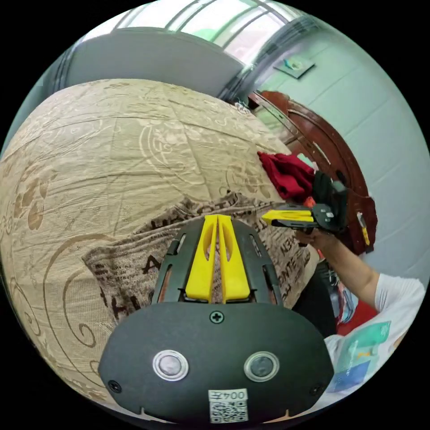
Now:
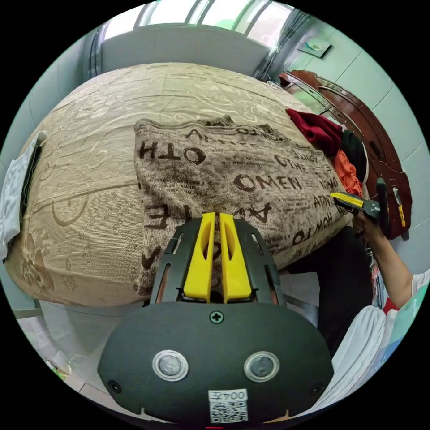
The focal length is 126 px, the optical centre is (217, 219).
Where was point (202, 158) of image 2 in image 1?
hidden
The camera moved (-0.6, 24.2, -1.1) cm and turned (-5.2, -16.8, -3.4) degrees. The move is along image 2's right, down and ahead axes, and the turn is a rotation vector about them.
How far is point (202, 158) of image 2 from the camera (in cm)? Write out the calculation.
Match in image 1: hidden, so can't triangulate
Depth by eye ≈ 19.8 cm
